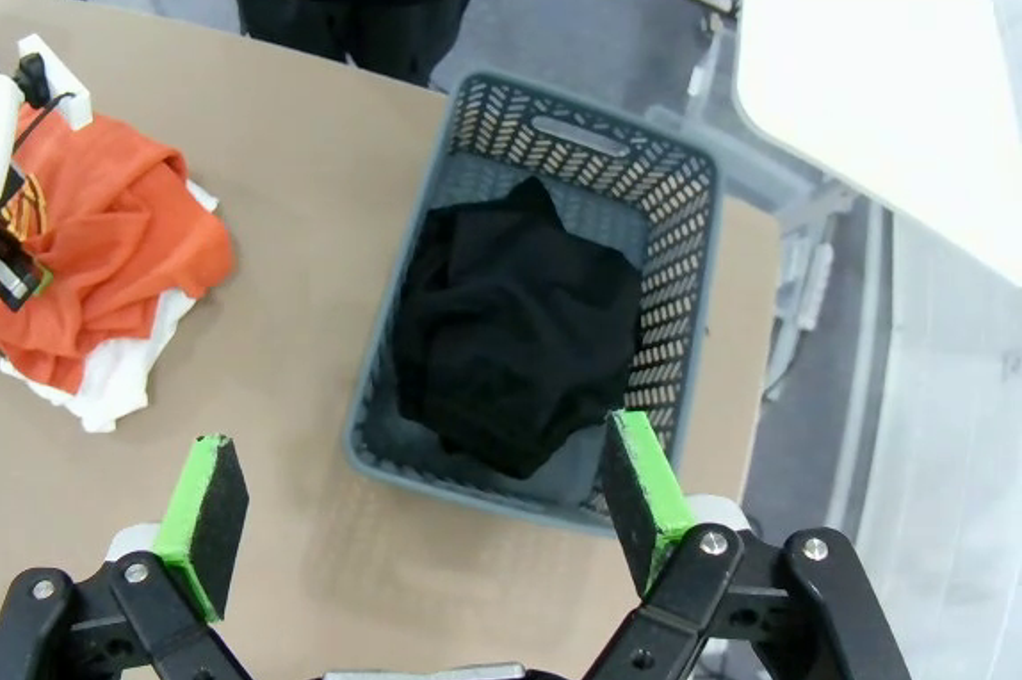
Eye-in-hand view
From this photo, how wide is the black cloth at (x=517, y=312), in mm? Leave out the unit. 163
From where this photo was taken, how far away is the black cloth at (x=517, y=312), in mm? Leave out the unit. 403
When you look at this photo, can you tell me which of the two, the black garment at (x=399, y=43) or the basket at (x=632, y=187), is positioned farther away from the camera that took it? black garment
